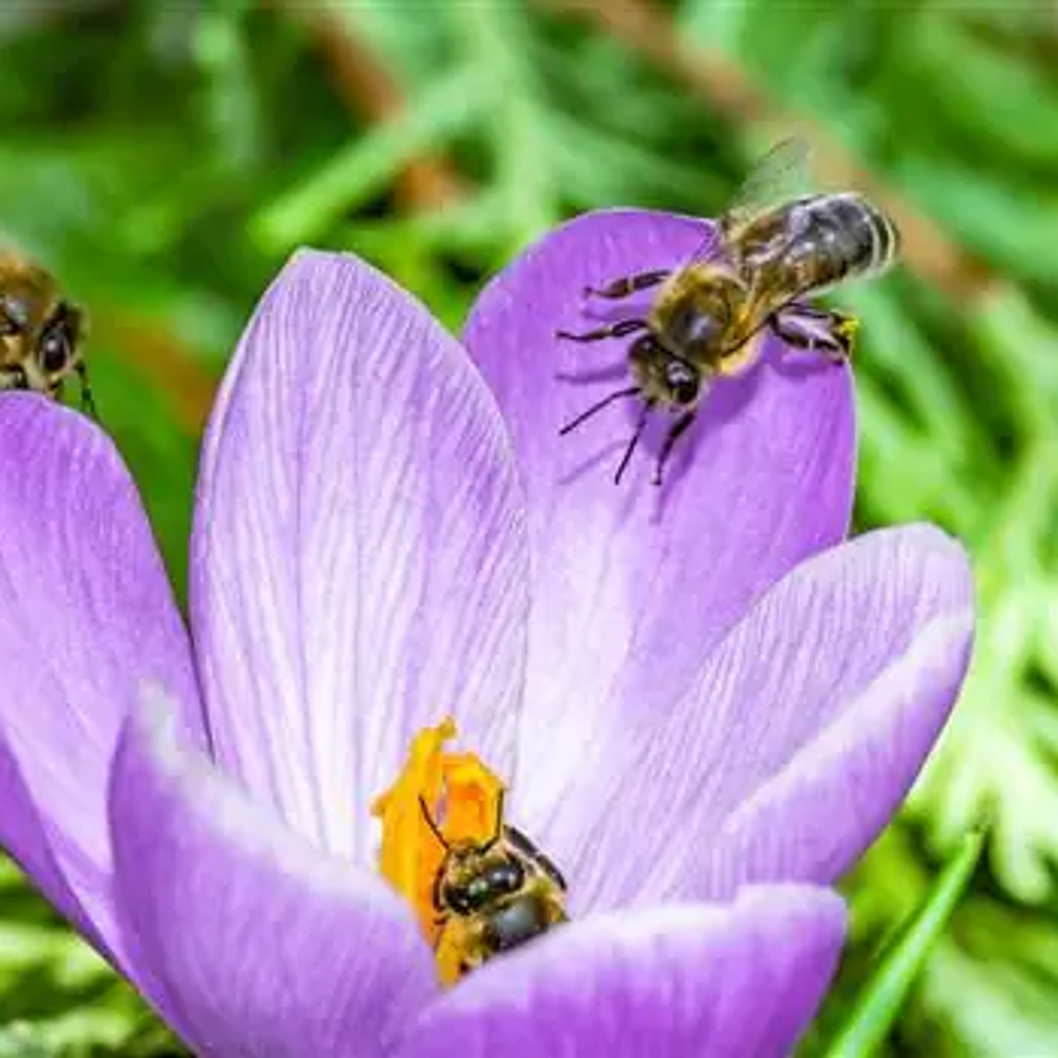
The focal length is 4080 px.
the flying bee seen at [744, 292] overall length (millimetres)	16
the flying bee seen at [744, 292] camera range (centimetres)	17.3
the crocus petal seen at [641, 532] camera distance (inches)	6.7
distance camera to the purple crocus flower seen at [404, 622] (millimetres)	168
